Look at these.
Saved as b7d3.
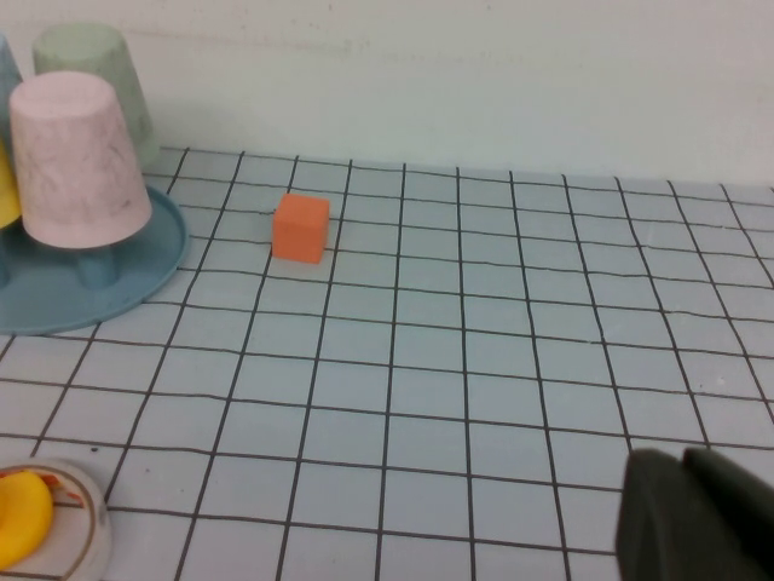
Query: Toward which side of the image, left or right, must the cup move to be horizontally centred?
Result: Right
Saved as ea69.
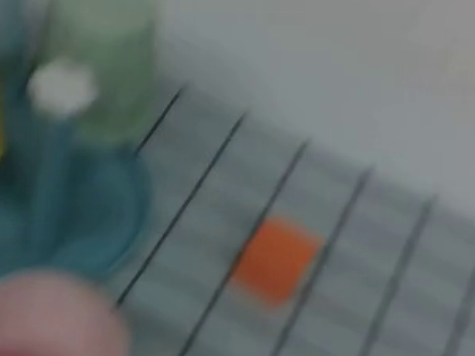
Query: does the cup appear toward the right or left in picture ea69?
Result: Left
